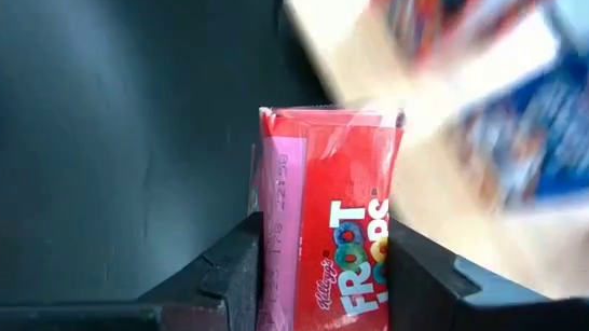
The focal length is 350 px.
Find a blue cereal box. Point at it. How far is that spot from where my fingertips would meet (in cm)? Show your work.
Where the fingertips would meet: at (325, 230), depth ~ 10.9 cm
Blue cereal box: at (544, 145), depth ~ 19.1 cm
Ahead = object depth - fingertip depth = 19.1 - 10.9 = 8.2 cm
Right of the fingertips ~ 12.8 cm
Down from the fingertips ~ -3.3 cm
Straight-line distance = sqrt(ahead**2 + right**2 + down**2) = sqrt(8.2**2 + 12.8**2 + (-3.3)**2) = 15.6 cm
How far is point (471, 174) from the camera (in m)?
0.257
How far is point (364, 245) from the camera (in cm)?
8.5
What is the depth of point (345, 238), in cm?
8.5
